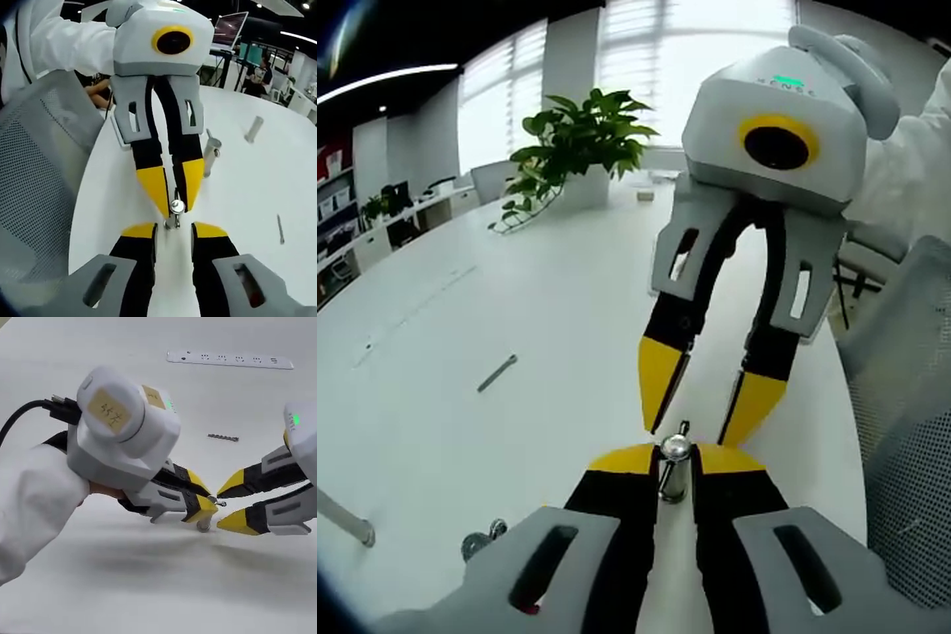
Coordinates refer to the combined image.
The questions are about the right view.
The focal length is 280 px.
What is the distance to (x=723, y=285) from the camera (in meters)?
0.353

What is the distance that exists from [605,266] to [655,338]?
0.299 metres

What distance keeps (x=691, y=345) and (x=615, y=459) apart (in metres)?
0.061

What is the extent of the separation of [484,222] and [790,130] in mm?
898

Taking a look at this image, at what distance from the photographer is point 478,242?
57.8cm

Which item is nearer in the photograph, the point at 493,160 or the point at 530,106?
the point at 530,106

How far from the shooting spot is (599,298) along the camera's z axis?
33.4 cm

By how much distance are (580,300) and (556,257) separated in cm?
16.1

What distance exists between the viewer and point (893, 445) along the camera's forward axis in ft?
0.439

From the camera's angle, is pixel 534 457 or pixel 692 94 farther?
pixel 692 94

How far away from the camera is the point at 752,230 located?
56.0 cm

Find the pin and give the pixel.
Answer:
(675, 465)

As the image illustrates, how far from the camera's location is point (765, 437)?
0.559 ft

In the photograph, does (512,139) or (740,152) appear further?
(512,139)

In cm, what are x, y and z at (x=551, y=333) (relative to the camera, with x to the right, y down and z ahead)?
(-8.7, 1.7, 28.3)

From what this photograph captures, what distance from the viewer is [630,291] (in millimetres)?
348

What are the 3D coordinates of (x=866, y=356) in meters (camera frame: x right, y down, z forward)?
(0.228, 0.039, 0.205)

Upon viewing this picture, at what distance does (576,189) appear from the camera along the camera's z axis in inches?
27.27
